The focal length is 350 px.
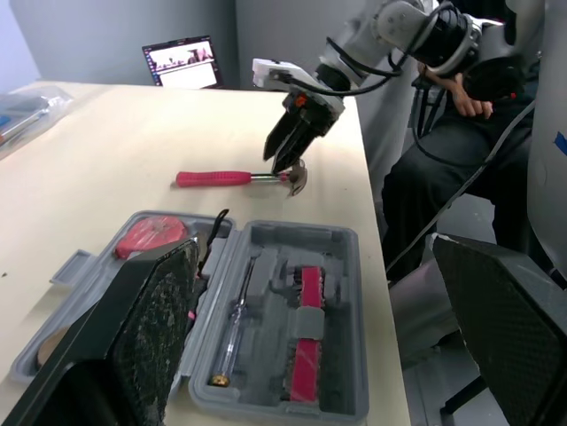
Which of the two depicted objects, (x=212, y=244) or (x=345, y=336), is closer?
(x=345, y=336)

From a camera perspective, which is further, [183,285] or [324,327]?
[324,327]

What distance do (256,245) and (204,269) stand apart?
6.5 centimetres

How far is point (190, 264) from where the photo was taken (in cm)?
9.6

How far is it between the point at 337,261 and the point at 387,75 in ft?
0.706

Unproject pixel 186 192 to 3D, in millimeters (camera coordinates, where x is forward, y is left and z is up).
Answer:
(453, 129, 28)

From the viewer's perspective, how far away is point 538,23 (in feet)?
1.012

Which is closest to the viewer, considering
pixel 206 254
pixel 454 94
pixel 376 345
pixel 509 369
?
pixel 509 369

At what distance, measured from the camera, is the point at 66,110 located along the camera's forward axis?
69.4 cm

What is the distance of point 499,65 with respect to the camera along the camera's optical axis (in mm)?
341

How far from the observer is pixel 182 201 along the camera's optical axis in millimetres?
434

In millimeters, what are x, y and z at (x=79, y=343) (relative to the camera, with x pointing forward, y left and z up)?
(57, 34, -21)

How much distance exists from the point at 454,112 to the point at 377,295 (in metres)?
0.824

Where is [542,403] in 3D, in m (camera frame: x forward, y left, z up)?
(0.062, -0.046, -0.034)

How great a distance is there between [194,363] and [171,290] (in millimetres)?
197

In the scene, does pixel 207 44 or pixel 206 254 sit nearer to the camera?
pixel 206 254

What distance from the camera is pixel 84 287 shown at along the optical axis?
30.6cm

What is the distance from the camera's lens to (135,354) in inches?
2.47

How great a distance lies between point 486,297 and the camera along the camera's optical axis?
77 millimetres

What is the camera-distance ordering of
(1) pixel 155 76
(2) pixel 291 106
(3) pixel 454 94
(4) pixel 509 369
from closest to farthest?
(4) pixel 509 369 < (2) pixel 291 106 < (3) pixel 454 94 < (1) pixel 155 76

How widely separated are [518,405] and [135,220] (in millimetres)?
375

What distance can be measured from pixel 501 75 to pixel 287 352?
337 mm

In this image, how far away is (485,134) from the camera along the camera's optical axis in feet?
2.919
